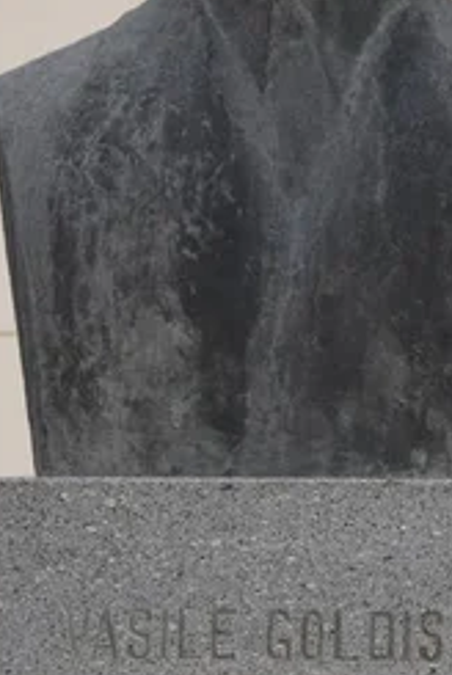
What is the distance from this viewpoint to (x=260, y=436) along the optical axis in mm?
3564

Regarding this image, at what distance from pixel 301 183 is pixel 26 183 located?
34 cm

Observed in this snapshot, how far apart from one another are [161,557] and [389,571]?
262 mm

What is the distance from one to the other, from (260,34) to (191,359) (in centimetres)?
41

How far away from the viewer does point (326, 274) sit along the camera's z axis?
3.56 meters

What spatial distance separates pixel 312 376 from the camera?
11.6ft

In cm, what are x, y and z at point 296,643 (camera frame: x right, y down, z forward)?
(8, 35, 340)

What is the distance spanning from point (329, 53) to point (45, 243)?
414mm

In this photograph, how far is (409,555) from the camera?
3395 mm

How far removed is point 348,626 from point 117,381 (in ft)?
1.43

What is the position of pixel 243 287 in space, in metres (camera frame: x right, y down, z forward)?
(0.02, -0.06, 3.57)

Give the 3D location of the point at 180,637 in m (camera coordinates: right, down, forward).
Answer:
(-0.05, 0.34, 3.42)

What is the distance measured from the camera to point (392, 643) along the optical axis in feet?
11.1

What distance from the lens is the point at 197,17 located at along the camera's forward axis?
12.1 ft

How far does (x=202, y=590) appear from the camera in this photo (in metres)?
3.42

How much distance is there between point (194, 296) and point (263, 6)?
0.37 metres

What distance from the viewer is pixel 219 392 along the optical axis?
3578 millimetres

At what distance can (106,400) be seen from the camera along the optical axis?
3.61 meters
